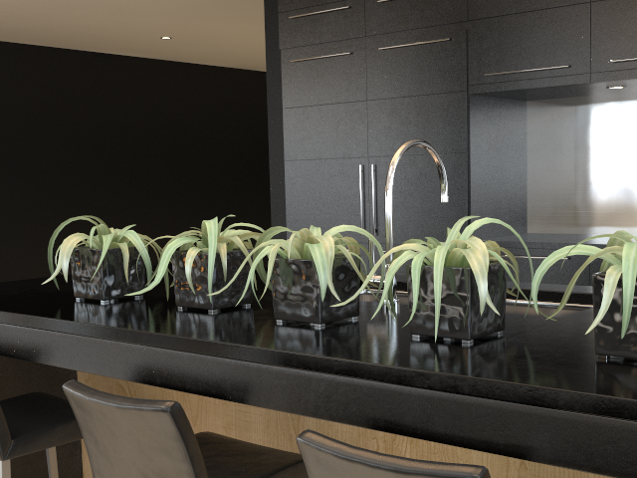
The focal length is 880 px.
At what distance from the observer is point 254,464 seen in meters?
2.01

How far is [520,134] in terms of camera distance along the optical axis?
5.37 m

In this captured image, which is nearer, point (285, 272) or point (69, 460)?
point (285, 272)

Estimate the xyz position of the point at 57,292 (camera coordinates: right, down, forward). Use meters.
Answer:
(-0.80, 0.16, 2.71)

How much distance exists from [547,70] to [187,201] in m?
6.00

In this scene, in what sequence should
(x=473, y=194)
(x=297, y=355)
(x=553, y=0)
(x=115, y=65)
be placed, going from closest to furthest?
(x=297, y=355) → (x=553, y=0) → (x=473, y=194) → (x=115, y=65)

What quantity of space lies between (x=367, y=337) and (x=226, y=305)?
55 centimetres

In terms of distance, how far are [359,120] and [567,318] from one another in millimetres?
3613

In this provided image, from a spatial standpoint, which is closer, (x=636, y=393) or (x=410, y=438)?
(x=636, y=393)

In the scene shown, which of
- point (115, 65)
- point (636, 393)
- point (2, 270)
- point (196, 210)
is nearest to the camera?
point (636, 393)

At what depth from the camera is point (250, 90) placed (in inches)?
419

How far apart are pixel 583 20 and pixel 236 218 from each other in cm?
656

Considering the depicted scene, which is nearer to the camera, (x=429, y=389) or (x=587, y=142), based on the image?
(x=429, y=389)

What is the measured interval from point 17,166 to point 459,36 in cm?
501

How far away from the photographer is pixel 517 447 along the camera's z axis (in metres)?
1.34

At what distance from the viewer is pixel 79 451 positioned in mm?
3150

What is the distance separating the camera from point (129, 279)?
249 cm

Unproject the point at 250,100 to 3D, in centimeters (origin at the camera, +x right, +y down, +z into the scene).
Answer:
(-81, -166, 1065)

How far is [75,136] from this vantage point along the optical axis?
884cm

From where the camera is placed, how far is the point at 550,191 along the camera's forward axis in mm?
5361

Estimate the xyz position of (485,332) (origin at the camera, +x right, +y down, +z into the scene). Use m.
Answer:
(0.33, 0.18, 1.71)

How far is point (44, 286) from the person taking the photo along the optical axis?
2.88 metres

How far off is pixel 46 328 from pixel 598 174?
150 inches
